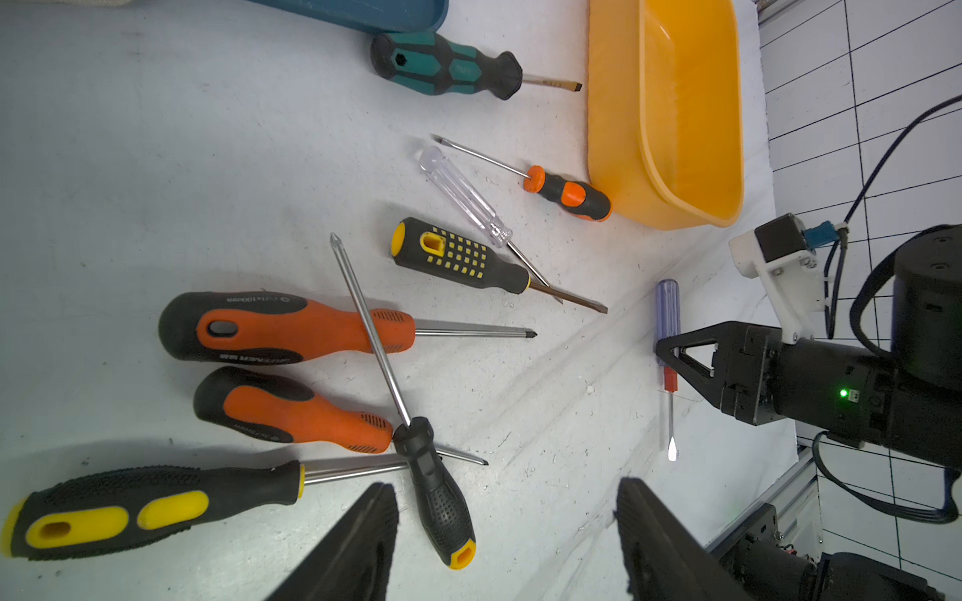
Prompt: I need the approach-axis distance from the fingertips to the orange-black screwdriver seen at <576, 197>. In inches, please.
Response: 8.0 in

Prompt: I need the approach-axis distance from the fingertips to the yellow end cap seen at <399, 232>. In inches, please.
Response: 4.7 in

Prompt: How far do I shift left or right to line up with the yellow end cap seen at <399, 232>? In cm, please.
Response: left 5.4 cm

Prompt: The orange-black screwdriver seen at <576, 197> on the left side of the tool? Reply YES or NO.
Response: NO

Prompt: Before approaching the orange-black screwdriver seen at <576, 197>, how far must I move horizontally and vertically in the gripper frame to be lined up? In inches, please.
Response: right 2.4 in; up 1.5 in

